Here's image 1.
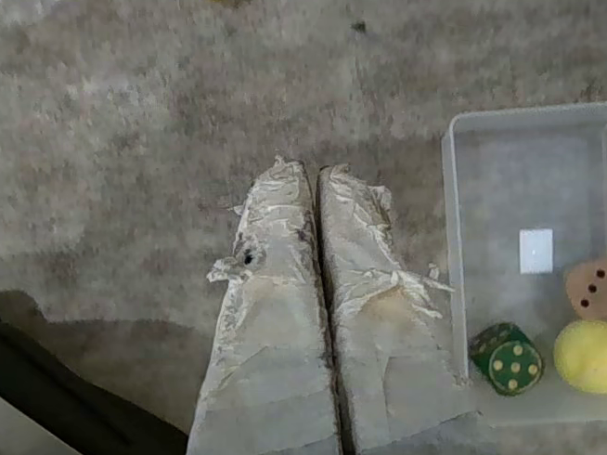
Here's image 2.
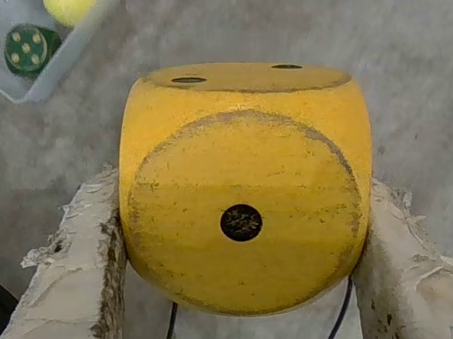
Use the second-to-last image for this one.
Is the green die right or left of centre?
right
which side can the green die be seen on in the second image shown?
left
